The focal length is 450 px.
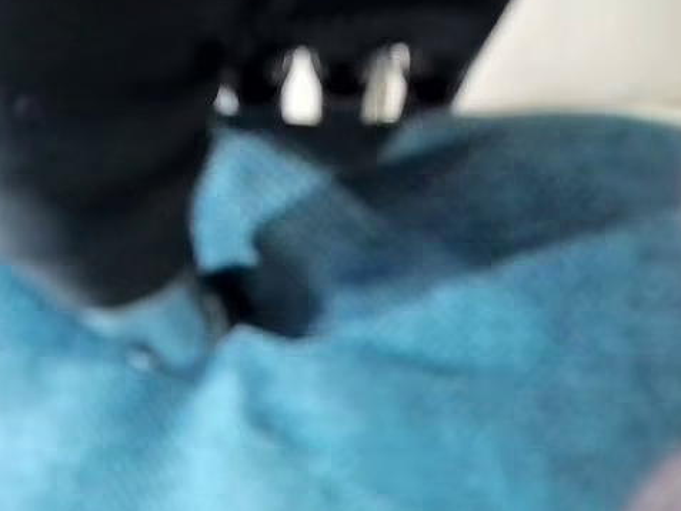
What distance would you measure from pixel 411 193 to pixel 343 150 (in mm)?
22

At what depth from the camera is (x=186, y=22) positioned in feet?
0.174

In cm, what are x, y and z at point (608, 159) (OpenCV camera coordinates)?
(7.0, -2.5, 12.4)

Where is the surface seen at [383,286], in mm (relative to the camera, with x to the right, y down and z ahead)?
(11, 8, 114)

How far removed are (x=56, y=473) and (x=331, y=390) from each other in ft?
0.243

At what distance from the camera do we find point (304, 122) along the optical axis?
0.356 ft

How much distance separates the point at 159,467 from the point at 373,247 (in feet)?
0.245

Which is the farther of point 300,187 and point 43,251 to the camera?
point 300,187

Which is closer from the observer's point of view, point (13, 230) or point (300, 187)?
point (13, 230)

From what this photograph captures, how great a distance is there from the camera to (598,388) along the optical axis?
100 mm

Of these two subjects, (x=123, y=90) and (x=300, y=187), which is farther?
(x=300, y=187)

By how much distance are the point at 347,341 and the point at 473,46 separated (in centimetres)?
6.5

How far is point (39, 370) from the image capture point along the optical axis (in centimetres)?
10.6

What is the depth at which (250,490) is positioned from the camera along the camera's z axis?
0.109 m

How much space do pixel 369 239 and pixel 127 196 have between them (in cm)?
6.3

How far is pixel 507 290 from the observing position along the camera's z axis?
105mm

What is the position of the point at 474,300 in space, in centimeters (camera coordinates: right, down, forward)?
(3.0, 1.0, 10.4)

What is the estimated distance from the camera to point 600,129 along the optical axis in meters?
0.126

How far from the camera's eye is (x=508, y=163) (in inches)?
4.80

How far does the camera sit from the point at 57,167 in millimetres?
57

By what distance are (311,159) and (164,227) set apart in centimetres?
4.5
